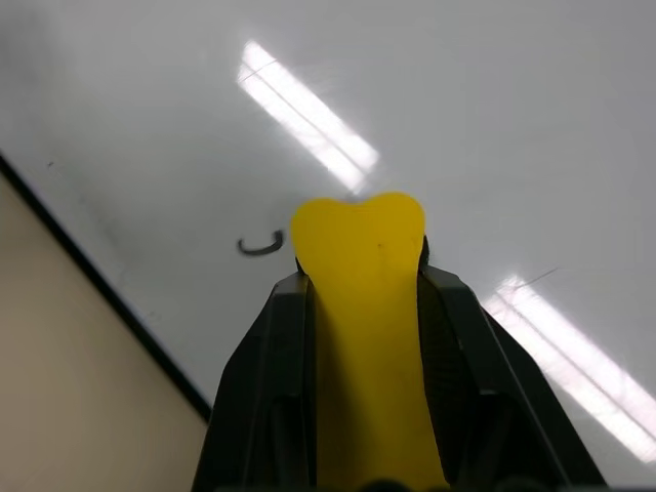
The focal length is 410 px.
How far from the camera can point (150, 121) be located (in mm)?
123

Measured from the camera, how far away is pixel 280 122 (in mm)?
119

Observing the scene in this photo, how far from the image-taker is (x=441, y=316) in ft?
0.246

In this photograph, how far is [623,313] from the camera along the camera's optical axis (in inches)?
4.04

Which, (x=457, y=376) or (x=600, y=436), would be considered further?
(x=600, y=436)

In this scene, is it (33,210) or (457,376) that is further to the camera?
(33,210)

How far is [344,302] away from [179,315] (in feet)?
0.175

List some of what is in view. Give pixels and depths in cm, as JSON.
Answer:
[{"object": "eraser", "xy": [367, 337], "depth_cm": 8.6}]

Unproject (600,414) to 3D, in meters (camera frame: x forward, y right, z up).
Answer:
(0.101, 0.070, -0.043)

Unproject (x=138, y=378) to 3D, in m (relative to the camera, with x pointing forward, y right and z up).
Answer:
(0.112, -0.051, -0.037)

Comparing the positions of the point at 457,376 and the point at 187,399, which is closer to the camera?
the point at 457,376

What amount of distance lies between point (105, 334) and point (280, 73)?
92mm

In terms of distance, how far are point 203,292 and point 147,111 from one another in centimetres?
5.9

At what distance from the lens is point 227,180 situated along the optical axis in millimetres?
118

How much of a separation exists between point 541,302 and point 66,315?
0.132 m

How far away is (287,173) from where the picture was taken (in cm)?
11.7

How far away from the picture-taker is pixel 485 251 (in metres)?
0.109

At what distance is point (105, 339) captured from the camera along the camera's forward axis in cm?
11.4
